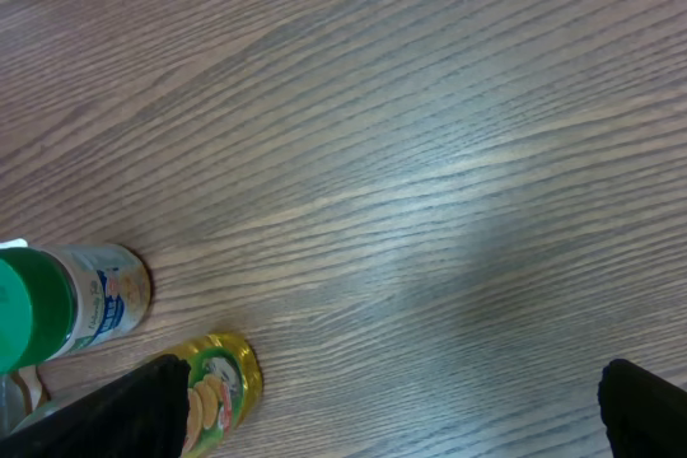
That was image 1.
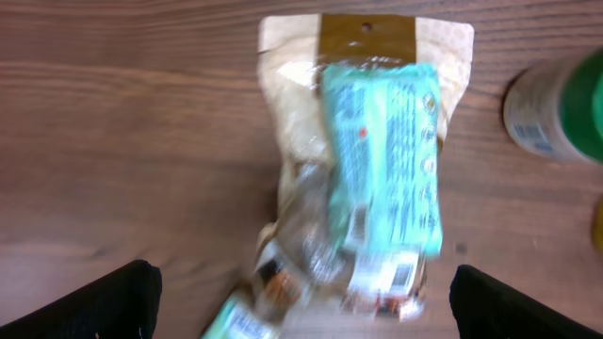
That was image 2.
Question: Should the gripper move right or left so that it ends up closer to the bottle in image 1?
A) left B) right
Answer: A

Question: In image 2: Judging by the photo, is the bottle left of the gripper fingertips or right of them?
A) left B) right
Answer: B

